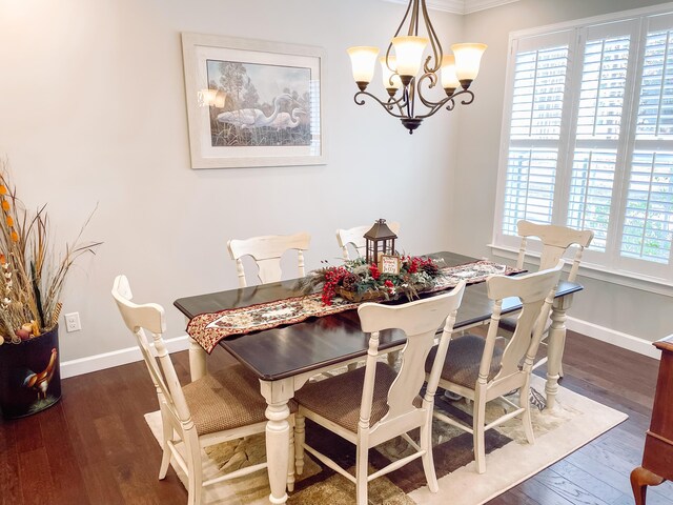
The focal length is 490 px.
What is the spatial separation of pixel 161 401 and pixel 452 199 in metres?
3.52

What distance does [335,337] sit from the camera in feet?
6.51

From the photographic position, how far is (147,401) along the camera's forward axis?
9.55 ft

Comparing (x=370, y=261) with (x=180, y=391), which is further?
(x=370, y=261)

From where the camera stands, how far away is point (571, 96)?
368 cm

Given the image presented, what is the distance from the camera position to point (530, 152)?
4.04 m

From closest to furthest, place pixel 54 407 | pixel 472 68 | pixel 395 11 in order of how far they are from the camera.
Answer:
1. pixel 472 68
2. pixel 54 407
3. pixel 395 11

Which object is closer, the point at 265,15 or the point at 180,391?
the point at 180,391

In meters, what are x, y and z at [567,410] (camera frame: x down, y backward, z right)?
(0.89, -2.78, 1.30)

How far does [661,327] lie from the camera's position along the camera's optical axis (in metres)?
3.39

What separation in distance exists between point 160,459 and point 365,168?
2.70 meters

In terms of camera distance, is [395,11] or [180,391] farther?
[395,11]

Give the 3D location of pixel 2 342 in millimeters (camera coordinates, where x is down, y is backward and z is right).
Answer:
(460, -2527, -1709)

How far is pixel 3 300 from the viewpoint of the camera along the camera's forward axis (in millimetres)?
2564

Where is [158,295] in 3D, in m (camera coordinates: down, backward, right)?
(0.29, -3.40, -1.23)

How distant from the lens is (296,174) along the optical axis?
3793mm

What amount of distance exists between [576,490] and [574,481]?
0.07 m

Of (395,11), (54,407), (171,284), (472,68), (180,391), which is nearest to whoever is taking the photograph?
(180,391)

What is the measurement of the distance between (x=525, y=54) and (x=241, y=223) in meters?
2.64

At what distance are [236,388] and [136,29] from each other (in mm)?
2290

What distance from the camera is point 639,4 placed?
128 inches

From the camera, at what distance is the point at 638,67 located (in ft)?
10.7

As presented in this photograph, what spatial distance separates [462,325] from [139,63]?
2493 millimetres
